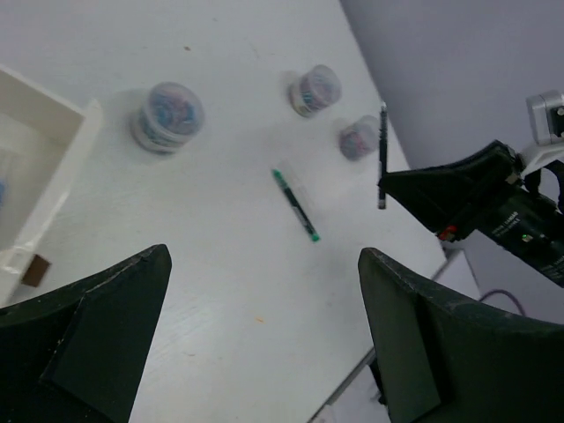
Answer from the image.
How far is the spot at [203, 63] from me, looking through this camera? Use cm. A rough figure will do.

44cm.

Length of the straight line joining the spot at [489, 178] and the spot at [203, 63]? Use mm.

Somewhere around 350mm.

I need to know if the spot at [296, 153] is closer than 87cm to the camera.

yes

